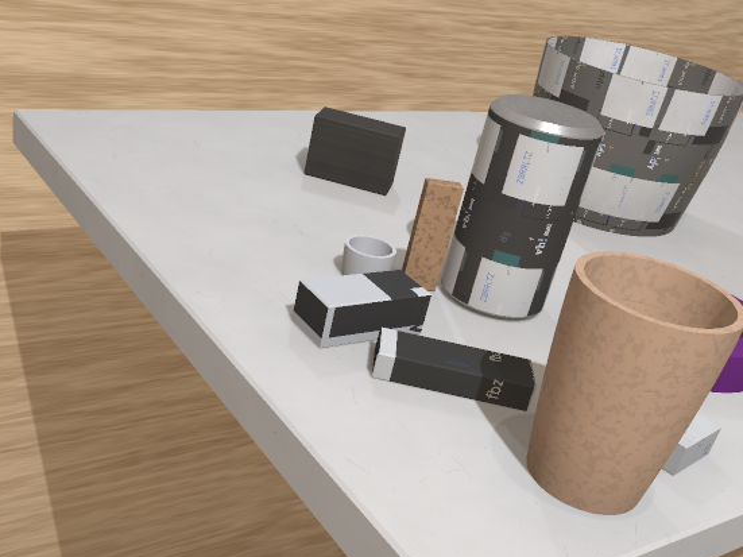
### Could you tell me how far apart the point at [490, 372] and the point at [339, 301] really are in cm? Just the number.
8.6

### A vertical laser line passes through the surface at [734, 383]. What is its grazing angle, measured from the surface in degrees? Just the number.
0

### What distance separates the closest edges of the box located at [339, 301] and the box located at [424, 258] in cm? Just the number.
3.0

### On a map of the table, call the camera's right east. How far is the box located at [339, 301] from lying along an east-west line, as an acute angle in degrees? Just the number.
34

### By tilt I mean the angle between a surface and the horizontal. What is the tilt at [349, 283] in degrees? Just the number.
0

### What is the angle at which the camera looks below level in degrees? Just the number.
25

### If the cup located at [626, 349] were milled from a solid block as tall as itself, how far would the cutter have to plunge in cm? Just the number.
9.7

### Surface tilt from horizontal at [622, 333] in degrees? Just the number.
89

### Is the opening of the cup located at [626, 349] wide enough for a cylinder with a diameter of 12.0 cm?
no

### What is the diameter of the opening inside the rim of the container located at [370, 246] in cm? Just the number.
2.7

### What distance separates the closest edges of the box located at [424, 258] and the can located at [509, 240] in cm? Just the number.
0.4

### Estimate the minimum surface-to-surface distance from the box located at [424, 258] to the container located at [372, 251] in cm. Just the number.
0.6

